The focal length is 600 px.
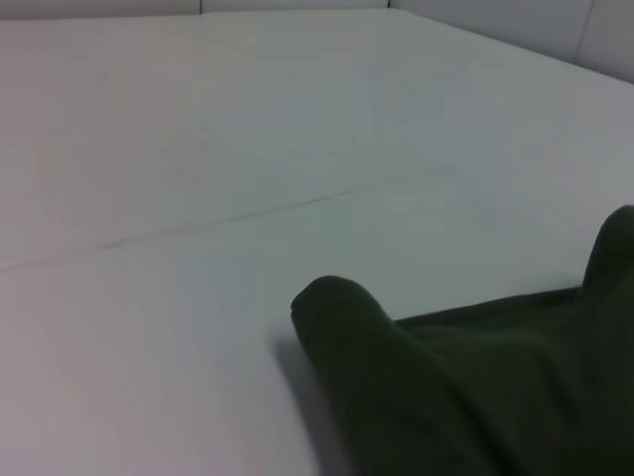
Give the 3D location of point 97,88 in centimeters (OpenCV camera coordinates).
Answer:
(-20.6, -14.9, 58.9)

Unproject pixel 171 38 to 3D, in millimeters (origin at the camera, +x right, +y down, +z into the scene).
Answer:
(-179, -264, 788)

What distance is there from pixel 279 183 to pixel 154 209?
9.7 cm

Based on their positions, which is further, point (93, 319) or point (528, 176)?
point (528, 176)

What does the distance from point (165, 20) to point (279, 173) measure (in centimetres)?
51.9

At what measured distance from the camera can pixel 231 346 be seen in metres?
0.28

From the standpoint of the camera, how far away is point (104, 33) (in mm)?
774

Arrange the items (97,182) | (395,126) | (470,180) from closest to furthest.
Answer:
(97,182) → (470,180) → (395,126)

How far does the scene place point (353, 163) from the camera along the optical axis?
1.617ft

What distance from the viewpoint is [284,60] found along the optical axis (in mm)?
750

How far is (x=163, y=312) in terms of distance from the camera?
0.991ft

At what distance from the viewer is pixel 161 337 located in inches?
11.23

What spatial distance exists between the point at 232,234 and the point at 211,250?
2.3cm

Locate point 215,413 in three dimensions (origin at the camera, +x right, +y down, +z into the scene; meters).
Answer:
(-0.039, 0.070, 0.248)

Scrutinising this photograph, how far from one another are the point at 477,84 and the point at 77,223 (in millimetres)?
537

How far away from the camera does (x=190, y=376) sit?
264 mm

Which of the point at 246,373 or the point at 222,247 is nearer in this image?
the point at 246,373

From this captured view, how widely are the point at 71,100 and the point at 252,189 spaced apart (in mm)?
230

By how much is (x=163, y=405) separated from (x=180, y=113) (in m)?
0.36

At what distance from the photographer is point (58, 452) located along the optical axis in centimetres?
22.5

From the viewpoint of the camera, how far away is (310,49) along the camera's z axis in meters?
0.81

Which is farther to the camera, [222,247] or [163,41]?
[163,41]

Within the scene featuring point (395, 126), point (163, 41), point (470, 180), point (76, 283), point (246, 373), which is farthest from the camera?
point (163, 41)
